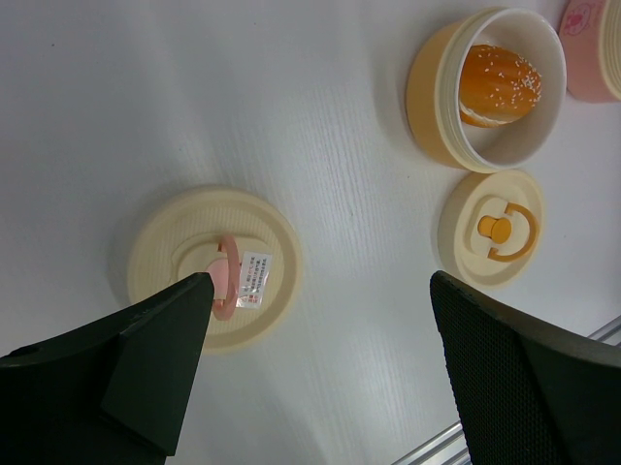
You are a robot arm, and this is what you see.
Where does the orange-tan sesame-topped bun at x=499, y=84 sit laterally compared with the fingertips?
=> Right: 123 millimeters
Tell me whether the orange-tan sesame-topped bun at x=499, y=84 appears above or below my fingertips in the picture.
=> Above
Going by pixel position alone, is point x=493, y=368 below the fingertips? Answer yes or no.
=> Yes
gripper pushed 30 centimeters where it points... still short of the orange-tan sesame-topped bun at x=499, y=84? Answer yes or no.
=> No
